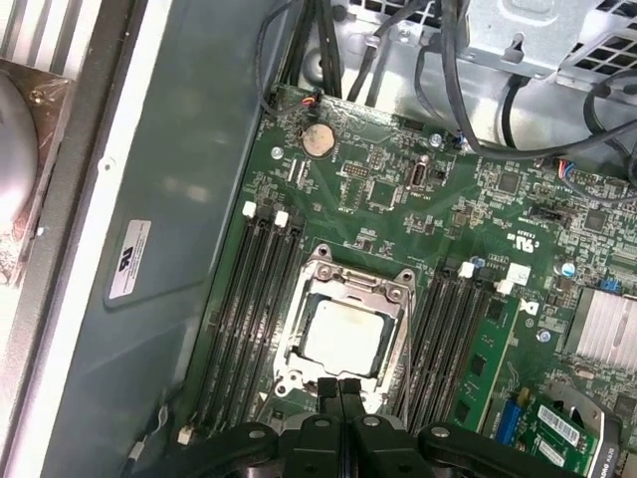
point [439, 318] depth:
24.6 cm
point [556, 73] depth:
25.9 cm
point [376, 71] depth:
26.5 cm
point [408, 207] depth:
25.1 cm
